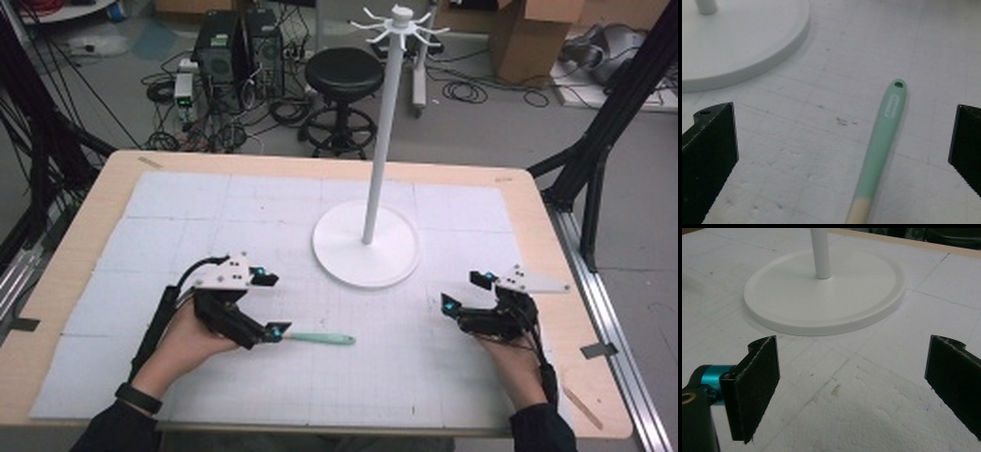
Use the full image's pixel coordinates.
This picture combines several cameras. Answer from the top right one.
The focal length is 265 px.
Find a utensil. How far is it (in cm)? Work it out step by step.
Pixel: (875, 155)
Edge pixels: (863, 162), (883, 168)
Apparent size = √((883 - 863)² + (168 - 162)²) = 21 px
Real size ≈ 1.3 cm
Depth = focal length × real size / apparent size = 265 × 1.3 / 21 = 16.4 cm
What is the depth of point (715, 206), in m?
0.15
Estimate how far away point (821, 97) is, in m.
0.21
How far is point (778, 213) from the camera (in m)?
0.15
